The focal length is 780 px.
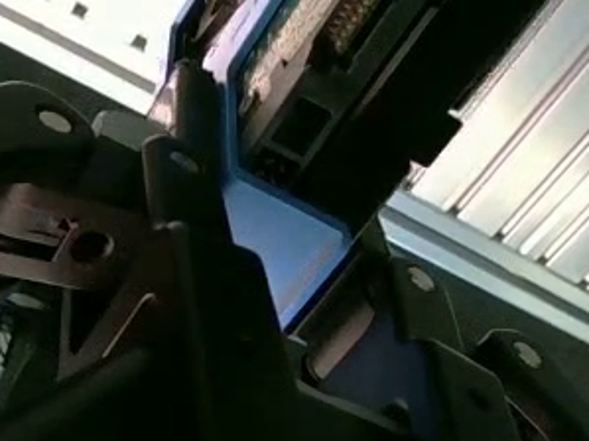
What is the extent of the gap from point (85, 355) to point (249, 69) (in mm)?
73

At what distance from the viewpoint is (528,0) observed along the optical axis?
124mm

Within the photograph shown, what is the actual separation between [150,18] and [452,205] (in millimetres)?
233

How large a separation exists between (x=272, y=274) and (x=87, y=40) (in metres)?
0.354

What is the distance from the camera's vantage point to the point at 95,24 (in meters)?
0.449

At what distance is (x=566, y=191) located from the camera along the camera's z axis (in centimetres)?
53.8

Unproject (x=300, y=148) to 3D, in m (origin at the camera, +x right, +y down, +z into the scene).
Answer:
(0.001, -0.012, 0.136)

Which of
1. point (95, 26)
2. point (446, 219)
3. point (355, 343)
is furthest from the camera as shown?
point (446, 219)

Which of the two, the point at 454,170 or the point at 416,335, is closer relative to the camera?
the point at 416,335

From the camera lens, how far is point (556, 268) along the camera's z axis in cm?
57.1

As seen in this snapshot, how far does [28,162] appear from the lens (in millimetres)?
102

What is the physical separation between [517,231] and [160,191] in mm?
474

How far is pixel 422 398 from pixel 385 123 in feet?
0.164

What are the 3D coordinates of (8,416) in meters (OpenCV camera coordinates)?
(-0.027, 0.018, 0.070)

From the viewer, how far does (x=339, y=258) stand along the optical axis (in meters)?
0.140

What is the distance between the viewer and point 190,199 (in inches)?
4.34

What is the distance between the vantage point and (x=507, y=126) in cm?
50.8

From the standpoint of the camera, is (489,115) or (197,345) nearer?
(197,345)

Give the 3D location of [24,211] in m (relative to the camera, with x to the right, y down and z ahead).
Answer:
(-0.037, -0.001, 0.104)

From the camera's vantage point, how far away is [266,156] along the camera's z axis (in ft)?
0.450

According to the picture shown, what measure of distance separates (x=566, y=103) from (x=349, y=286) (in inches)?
15.98

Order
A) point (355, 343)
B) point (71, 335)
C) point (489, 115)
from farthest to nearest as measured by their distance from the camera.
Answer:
point (489, 115) → point (355, 343) → point (71, 335)
